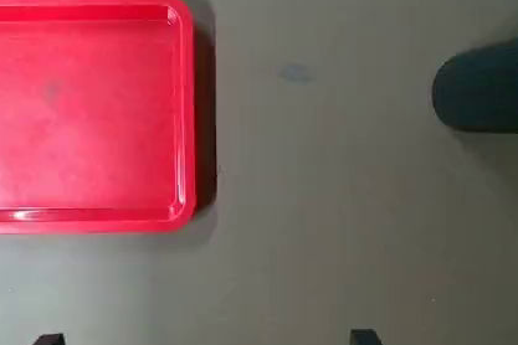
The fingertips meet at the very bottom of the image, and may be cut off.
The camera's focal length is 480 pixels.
- gripper pushed 20 centimetres where it points... still short of the black vase?
= Yep
- lateral delta fingertips to the black vase
Use centimetres.
= right 24.0
- Please tell me if, in the camera image, the end effector must shift up or down to be aimed at the black vase.
= up
